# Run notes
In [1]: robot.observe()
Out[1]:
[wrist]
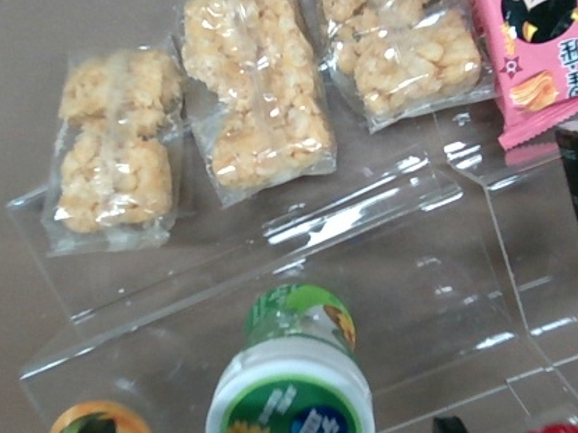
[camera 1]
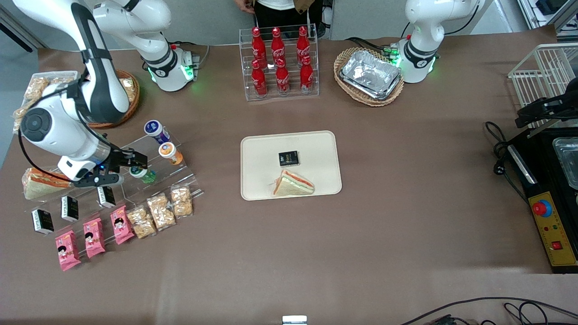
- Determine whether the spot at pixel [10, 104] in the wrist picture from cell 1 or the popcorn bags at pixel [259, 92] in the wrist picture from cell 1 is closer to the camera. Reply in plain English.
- That would be the popcorn bags at pixel [259, 92] in the wrist picture from cell 1.
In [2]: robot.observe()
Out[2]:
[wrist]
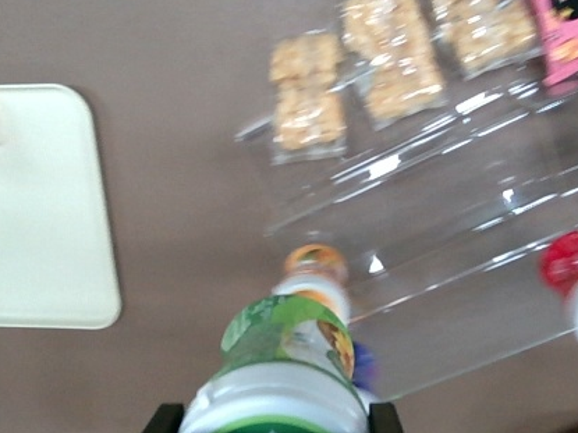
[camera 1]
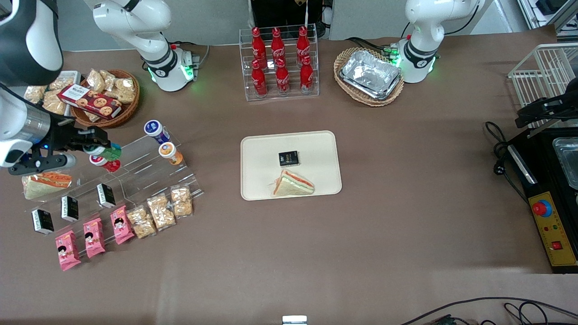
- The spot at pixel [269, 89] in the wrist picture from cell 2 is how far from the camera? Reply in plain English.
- That's 516 mm.
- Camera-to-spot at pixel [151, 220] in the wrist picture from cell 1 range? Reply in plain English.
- Looks like 276 mm.
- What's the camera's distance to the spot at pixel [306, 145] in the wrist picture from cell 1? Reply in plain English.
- Looks like 263 mm.
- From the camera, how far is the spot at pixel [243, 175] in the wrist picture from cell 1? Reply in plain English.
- Approximately 273 mm.
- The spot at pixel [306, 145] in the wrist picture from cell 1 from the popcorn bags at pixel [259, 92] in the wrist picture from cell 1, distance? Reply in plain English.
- Approximately 39 mm.
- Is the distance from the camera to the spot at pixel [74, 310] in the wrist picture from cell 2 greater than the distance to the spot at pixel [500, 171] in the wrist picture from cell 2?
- Yes.
